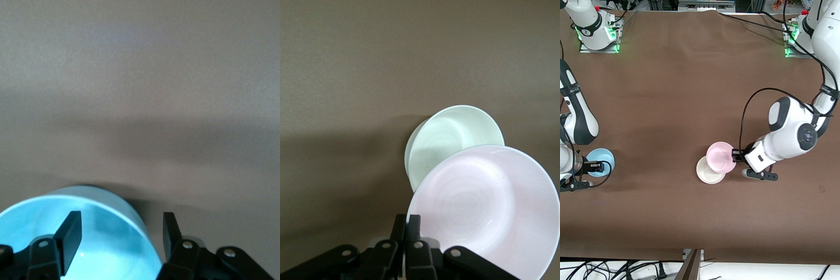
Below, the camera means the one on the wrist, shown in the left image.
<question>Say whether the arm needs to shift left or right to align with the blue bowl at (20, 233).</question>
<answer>left</answer>
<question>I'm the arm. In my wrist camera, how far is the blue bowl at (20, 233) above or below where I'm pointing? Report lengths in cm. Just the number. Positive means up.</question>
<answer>-0.5</answer>
